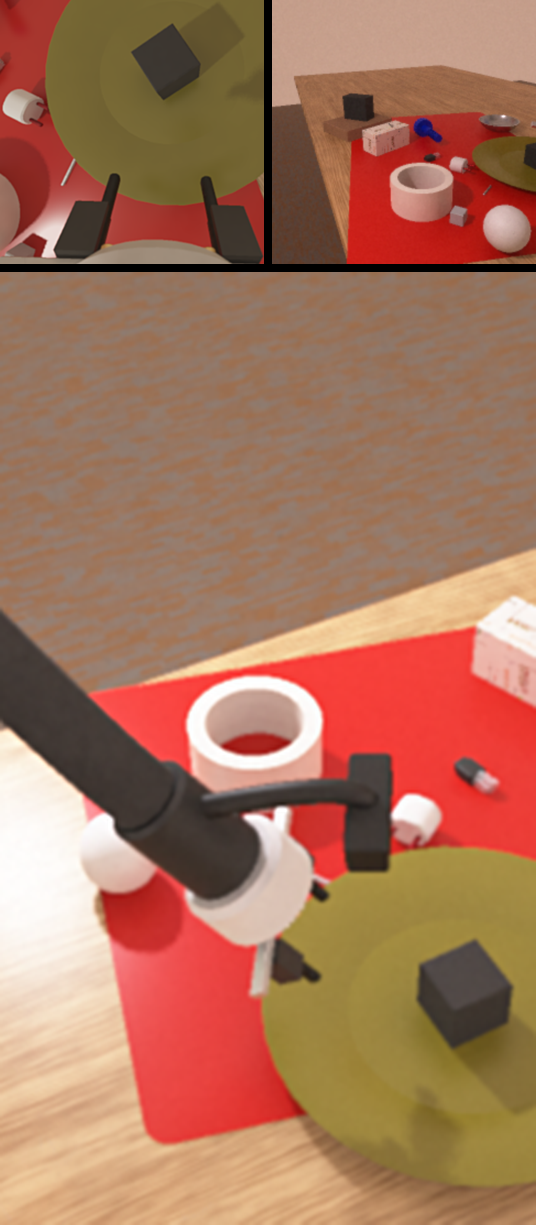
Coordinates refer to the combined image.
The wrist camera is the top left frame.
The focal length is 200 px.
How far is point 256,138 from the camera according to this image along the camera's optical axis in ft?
0.53

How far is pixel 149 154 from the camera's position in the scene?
0.20 metres

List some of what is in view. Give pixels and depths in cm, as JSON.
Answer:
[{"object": "plate", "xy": [208, 112], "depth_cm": 18.3}, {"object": "charger", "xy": [24, 107], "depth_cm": 21.9}, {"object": "cube", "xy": [167, 62], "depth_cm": 15.3}]

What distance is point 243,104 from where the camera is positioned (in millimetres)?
171

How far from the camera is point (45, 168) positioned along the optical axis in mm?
242

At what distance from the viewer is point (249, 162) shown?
163 millimetres

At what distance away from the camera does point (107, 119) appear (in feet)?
0.70

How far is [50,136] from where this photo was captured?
240 millimetres

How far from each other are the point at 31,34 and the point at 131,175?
0.20 meters

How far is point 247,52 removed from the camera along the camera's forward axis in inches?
6.68

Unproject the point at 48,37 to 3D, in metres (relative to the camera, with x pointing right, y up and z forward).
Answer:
(-0.095, 0.112, 0.242)

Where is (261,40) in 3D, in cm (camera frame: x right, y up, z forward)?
(12.2, 8.7, 16.2)
